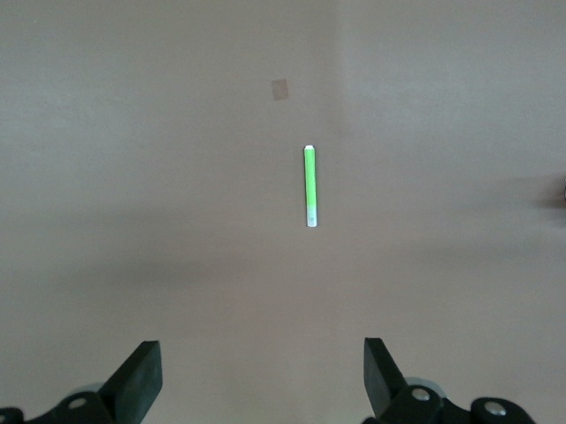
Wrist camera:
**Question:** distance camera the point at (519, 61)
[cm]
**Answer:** 53.6 cm

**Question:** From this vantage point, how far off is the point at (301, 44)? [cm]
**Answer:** 52.1 cm

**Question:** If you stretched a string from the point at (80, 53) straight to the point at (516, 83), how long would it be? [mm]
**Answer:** 680 mm

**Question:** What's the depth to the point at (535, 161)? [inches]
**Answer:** 22.4 in

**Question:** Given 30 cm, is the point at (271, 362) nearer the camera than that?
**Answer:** no

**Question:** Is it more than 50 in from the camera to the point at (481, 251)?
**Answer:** no

